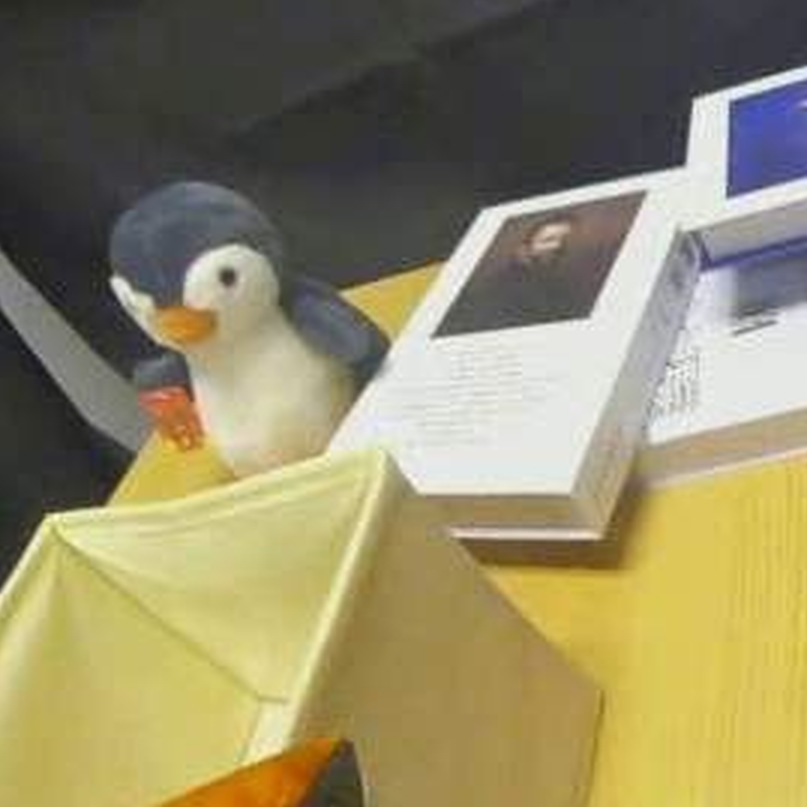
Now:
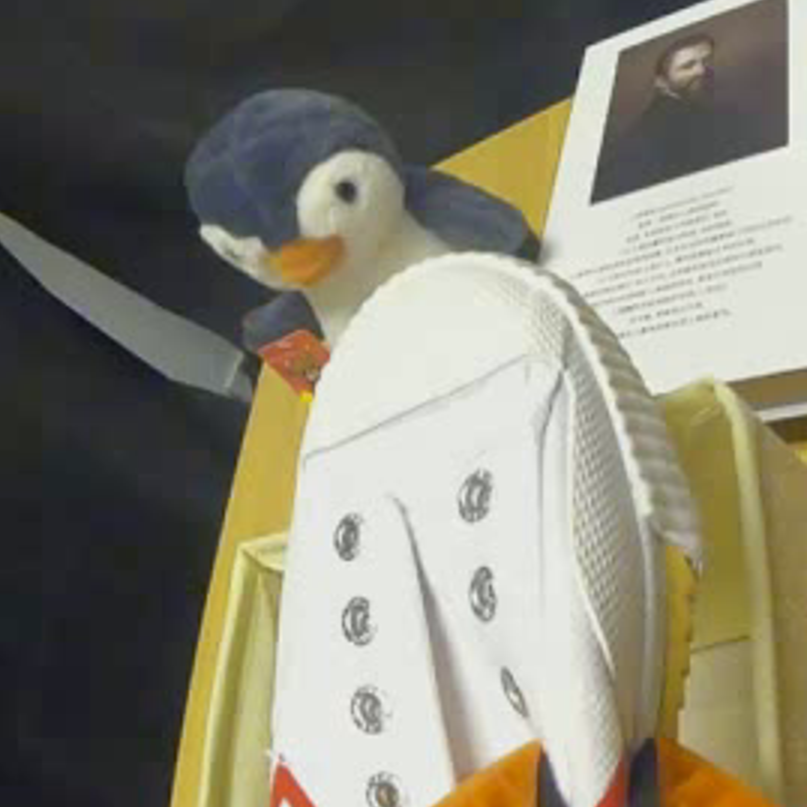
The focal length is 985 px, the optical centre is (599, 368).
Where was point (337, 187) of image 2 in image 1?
[220, 271]
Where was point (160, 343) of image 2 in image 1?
[69, 367]
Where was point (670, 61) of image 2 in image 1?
[538, 233]
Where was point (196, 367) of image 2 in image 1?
[92, 396]
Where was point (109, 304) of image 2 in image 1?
[38, 322]
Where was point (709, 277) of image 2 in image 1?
[487, 411]
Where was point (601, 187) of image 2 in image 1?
[444, 325]
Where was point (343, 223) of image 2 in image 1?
[218, 302]
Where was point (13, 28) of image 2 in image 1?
[30, 71]
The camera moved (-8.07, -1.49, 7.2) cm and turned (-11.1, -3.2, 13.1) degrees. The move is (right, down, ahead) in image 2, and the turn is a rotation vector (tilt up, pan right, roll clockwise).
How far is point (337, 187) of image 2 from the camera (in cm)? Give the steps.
Match in image 1: (220, 271)
Lens distortion: too large to triangulate
Depth by eye ≈ 43.2 cm
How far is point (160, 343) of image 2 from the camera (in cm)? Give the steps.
Match in image 1: (69, 367)
Lens distortion: too large to triangulate
Depth by eye ≈ 106.2 cm
